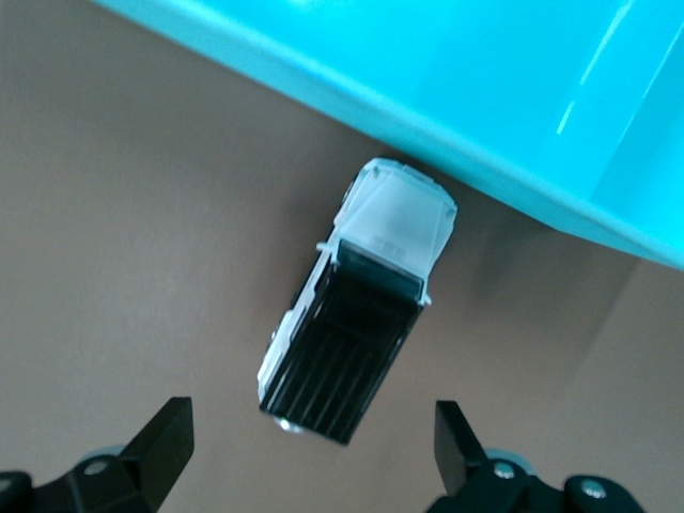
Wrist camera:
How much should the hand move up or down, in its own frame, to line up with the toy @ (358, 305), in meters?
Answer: You'd move 0.04 meters up.
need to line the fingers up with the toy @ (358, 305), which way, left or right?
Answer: That's right.
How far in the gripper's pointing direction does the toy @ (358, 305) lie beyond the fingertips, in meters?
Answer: 0.01 meters from the fingertips.
